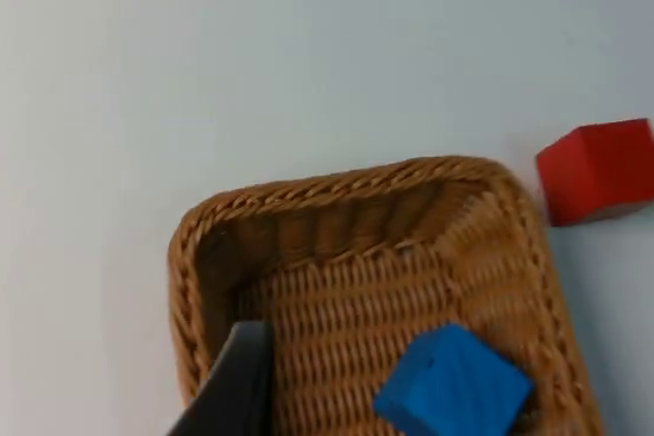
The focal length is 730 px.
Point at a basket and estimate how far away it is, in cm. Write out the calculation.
Pixel: (309, 193)
Edges: (169, 295), (563, 295)
Apparent span = 563 - 169 = 394 px
Actual span: about 20.1 cm
Distance from the camera = focal length * actual span / apparent span = 730 * 20.1 / 394 = 37.2 cm
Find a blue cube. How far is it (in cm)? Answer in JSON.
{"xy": [450, 387], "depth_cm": 35.5}
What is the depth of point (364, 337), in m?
0.417
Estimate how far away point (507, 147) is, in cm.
47.8
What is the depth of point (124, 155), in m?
0.436
